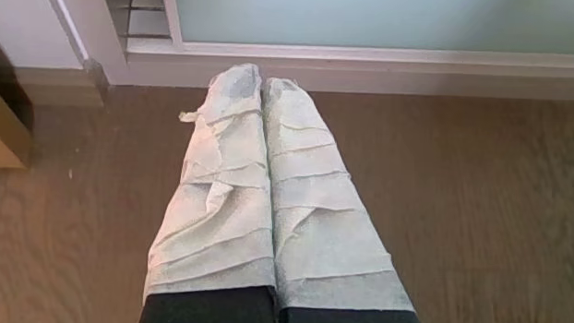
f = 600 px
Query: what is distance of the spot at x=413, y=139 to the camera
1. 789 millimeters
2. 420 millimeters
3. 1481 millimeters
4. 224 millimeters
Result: 1
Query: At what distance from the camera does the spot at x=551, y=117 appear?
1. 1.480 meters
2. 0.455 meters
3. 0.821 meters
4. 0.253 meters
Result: 3
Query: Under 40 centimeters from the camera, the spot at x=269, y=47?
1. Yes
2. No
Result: 2
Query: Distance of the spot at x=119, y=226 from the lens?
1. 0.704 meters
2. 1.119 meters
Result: 1
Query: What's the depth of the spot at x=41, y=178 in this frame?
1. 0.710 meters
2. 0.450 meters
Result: 1
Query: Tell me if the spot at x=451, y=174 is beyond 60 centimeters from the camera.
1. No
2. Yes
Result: 2
